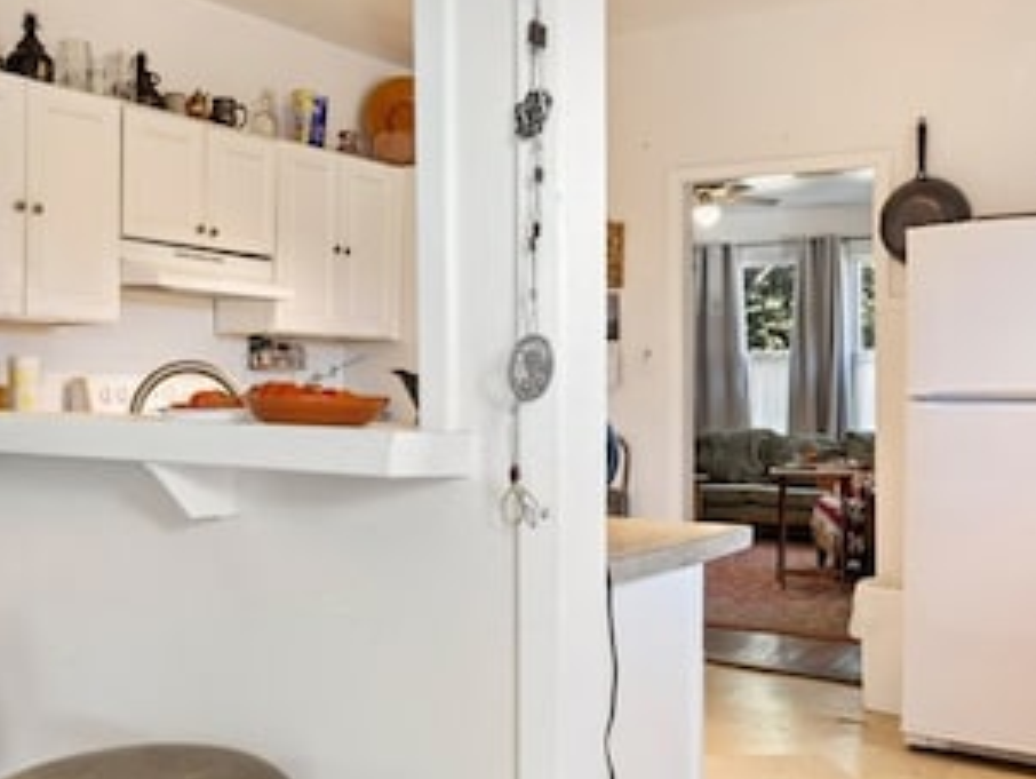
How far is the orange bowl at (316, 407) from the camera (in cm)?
165.5
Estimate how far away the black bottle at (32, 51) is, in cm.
343.9
